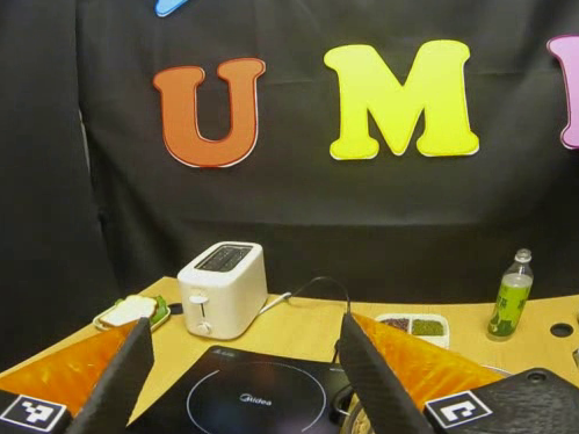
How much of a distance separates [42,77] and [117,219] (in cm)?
51.3

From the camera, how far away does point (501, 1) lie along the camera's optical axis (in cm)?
60.5

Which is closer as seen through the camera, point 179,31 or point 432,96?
point 432,96

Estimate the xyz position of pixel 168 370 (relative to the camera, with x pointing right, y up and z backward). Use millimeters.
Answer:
(-200, -313, -577)

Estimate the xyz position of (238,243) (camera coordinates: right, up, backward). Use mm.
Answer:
(-109, -65, -796)

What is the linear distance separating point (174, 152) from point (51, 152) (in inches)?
13.75

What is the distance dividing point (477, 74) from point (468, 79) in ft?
0.09

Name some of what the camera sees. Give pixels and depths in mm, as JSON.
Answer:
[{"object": "white toaster", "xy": [223, 288], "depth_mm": 632}, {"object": "cooktop", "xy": [238, 425], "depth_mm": 413}]

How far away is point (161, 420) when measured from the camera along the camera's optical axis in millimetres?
408

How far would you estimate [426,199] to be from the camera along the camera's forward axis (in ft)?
2.57

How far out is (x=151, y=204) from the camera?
37.37 inches

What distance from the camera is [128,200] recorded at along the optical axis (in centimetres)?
96.2

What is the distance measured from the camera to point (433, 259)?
2.662 feet

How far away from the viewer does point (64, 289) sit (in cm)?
89.3

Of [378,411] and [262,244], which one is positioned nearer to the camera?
[378,411]

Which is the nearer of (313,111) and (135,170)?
(313,111)

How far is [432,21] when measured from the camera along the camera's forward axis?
667 millimetres

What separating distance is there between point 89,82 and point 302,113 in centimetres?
64.5
